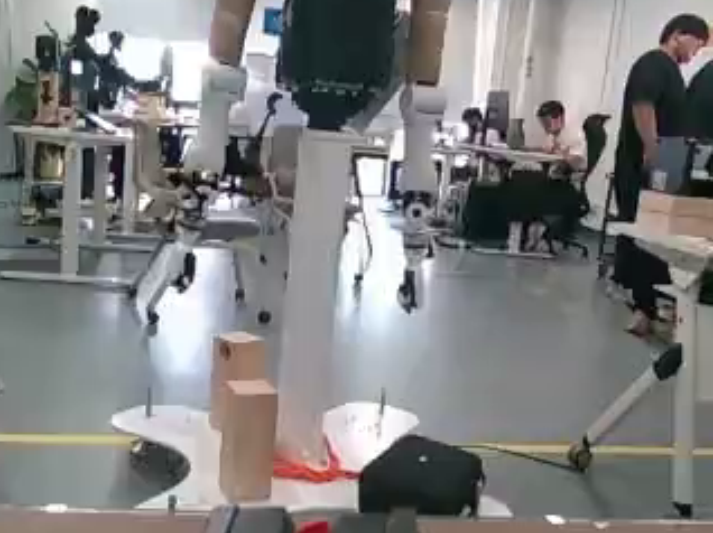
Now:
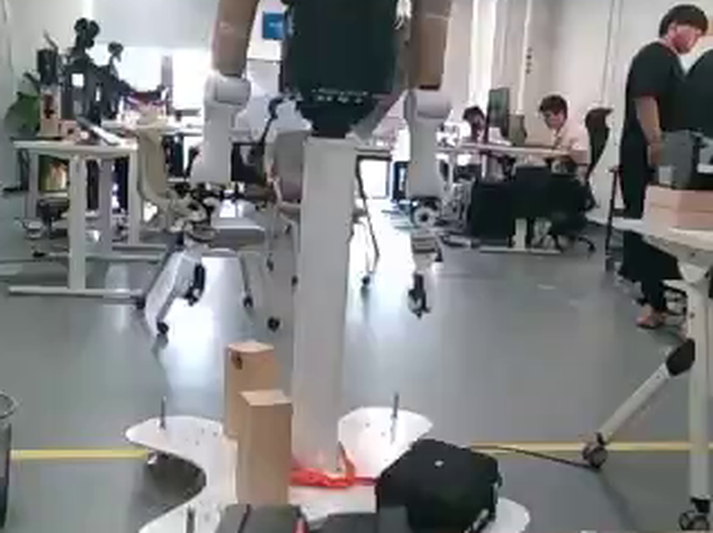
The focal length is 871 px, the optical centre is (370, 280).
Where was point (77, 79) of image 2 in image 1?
[76, 66]
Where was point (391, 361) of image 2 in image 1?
[379, 357]
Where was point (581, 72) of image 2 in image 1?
[582, 78]
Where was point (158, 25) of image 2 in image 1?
[159, 16]
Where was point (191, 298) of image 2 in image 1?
[180, 286]
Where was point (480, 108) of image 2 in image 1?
[479, 110]
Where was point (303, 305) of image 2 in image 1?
[293, 298]
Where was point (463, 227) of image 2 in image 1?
[457, 228]
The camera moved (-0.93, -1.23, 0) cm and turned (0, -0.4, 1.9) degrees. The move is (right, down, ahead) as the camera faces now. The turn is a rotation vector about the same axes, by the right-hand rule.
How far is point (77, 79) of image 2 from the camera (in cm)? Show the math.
Same point in image 1: (76, 66)
Lens distortion: small
Corrected for the turn = (76, 66) rotated by (0, 0.4, -1.9) degrees = (76, 76)
Shift in y = 76 − 79 = -3 px, too small to triangulate
Estimated depth ≈ 481.8 cm
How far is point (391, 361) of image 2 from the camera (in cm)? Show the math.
Same point in image 1: (379, 357)
Lens distortion: small
Corrected for the turn = (379, 357) rotated by (0, 0.4, -1.9) degrees = (388, 357)
Shift in y = 357 − 361 = -4 px, too small to triangulate
Estimated depth ≈ 352.0 cm
